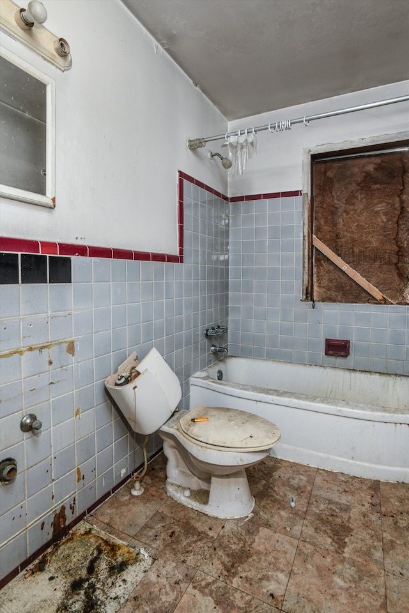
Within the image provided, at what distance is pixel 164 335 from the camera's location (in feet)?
6.50

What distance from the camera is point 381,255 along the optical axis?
2.40m

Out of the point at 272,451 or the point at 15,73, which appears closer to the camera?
the point at 15,73

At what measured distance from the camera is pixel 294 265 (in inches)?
103

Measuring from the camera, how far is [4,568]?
1.14 m

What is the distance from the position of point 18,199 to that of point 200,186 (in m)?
1.46

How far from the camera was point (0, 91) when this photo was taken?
3.55 ft

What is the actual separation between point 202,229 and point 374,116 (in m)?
1.49

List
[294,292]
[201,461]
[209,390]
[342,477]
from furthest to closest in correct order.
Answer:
1. [294,292]
2. [209,390]
3. [342,477]
4. [201,461]

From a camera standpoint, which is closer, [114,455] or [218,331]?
[114,455]

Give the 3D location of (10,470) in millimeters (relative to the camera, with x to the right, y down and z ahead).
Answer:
(-698, 590, 1123)

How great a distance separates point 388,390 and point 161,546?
1830 millimetres

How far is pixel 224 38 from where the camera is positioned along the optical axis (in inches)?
71.4

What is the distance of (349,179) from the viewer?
2.47 m

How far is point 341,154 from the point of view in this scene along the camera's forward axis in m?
2.47

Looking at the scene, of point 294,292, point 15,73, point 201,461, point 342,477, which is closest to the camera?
point 15,73

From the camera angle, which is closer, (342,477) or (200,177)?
(342,477)

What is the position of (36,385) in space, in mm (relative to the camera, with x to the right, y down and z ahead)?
(-665, 315, 1236)

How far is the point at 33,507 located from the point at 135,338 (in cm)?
85

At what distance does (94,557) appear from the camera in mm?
1251

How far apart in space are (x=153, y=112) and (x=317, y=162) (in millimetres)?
1442

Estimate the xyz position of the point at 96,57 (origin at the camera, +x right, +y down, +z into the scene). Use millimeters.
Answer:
(-499, -1147, 1438)

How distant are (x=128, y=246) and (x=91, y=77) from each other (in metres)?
0.77
